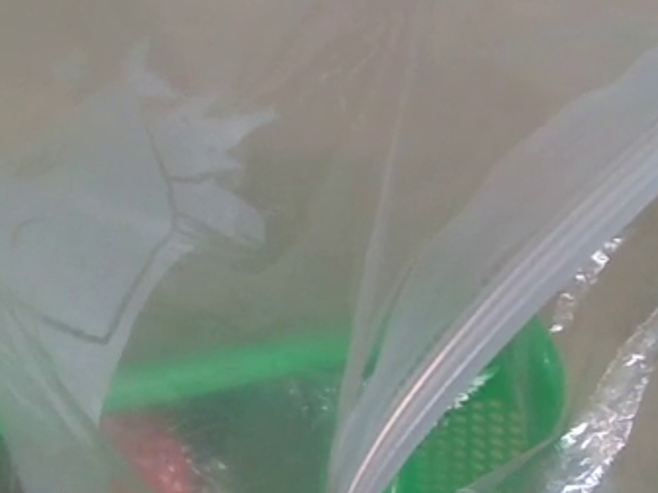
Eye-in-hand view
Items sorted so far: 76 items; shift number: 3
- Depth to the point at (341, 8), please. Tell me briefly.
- Looks like 0.406 meters.
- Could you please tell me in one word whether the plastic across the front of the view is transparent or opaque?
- Transparent
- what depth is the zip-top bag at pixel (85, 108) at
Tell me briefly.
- Approximately 0.338 meters.
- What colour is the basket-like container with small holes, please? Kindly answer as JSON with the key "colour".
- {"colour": "green"}
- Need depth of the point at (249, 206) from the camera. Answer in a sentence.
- It's 0.392 meters away.
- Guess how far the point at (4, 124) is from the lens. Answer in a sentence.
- The point at (4, 124) sits about 0.320 meters away.
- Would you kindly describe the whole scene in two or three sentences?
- A clear plastic bag with a ridged, zip-style strip fills much of the view. Behind it is a green basket-like container with a perforated surface, and something red shows blurrily near the bottom. The background is a plain greyish-brown surface, with shiny, crinkled clear plastic at the right.
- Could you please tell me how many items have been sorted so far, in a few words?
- 76 items so far
